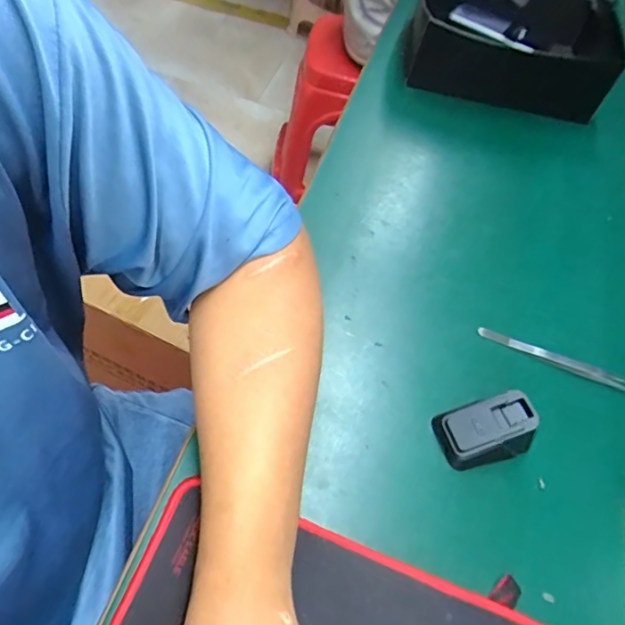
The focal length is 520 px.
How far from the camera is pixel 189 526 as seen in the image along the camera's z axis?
0.34m

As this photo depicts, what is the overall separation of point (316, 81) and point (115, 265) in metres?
0.92

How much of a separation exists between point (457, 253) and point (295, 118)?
839 millimetres

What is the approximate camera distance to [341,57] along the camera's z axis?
3.478 feet

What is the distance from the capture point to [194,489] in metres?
0.35

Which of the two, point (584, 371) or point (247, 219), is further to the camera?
point (584, 371)

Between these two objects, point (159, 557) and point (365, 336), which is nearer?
point (159, 557)

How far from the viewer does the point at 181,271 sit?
0.33m

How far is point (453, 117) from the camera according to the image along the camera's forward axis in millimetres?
580

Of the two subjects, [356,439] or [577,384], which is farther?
[577,384]

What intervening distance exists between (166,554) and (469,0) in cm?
68.8

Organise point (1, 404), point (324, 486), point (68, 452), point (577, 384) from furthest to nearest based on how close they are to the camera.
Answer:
point (577, 384) > point (324, 486) > point (68, 452) > point (1, 404)

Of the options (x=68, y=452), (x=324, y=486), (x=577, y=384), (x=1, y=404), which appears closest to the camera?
(x=1, y=404)

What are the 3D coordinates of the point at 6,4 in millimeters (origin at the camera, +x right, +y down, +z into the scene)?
(-121, -122, 189)

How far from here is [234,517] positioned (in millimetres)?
295

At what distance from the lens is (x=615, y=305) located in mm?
475

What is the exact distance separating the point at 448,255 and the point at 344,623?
0.31m

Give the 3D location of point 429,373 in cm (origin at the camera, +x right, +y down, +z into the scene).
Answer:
(9.4, 4.8, 43.2)

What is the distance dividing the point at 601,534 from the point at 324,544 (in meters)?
0.19

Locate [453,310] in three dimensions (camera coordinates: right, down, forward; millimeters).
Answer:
(122, -3, 461)

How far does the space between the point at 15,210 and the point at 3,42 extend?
0.237ft

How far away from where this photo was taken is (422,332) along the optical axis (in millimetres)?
448

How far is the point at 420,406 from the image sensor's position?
16.24 inches
